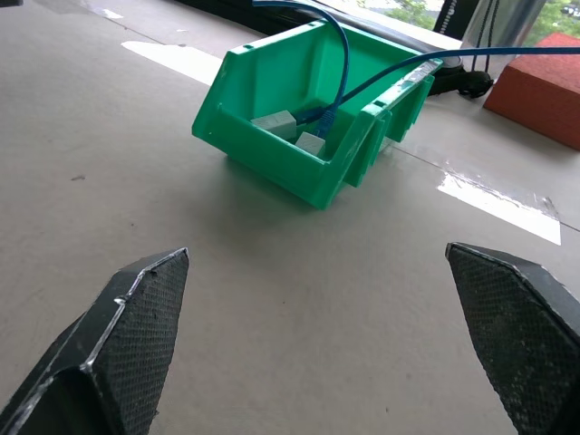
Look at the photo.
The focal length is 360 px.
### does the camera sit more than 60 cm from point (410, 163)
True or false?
False.

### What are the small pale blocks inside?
The small pale blocks are inside the green plastic bin.

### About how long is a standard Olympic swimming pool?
50 metres

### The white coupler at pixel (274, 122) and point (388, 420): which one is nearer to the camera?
point (388, 420)

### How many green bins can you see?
There is one green bin.

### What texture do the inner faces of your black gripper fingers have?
A fine, mesh-like grid texture

